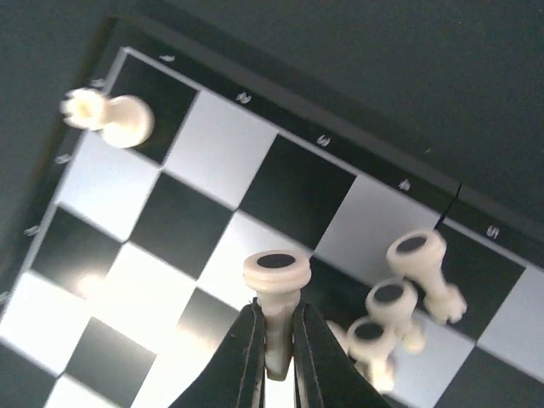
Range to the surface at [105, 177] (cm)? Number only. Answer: 12.4
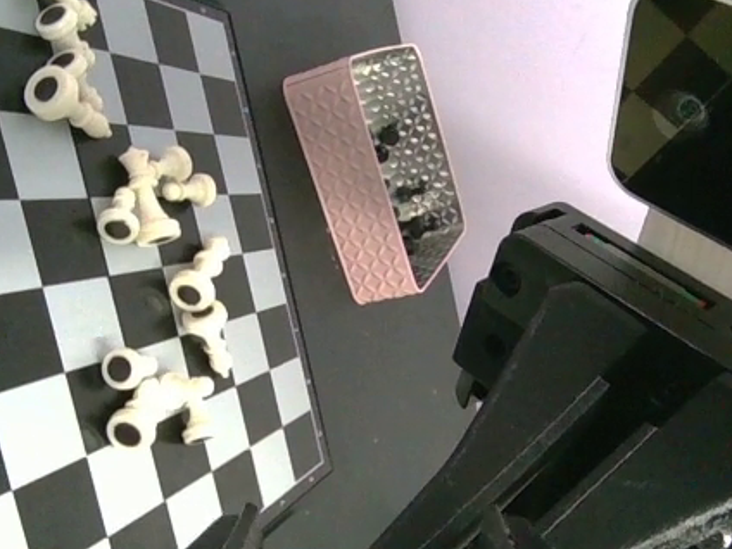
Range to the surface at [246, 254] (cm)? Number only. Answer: 35.9
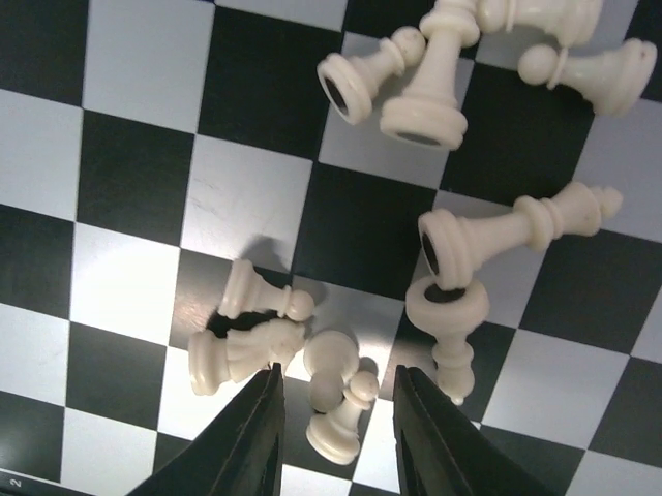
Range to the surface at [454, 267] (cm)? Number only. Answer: 9.1
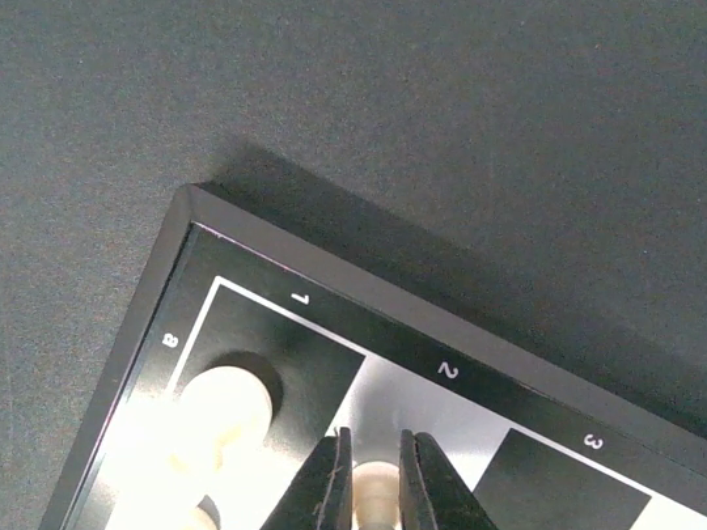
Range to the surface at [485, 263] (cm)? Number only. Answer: 10.9
